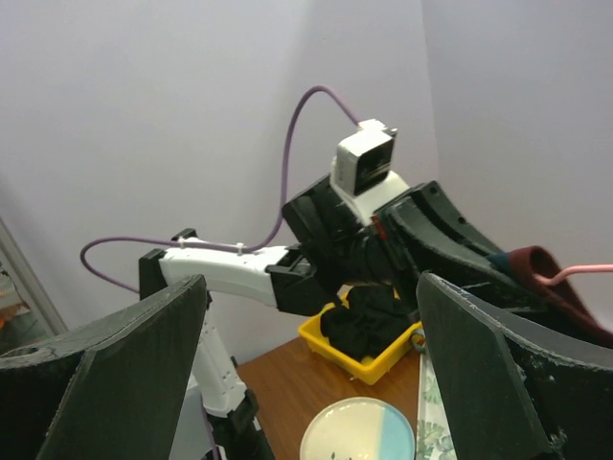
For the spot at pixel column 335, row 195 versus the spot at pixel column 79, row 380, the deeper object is the spot at pixel column 335, row 195.
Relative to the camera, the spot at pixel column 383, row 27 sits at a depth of 36.0 in.
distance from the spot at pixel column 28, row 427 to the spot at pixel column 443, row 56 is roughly 42.1 in
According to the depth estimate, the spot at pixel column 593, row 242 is 30.5 in from the camera.
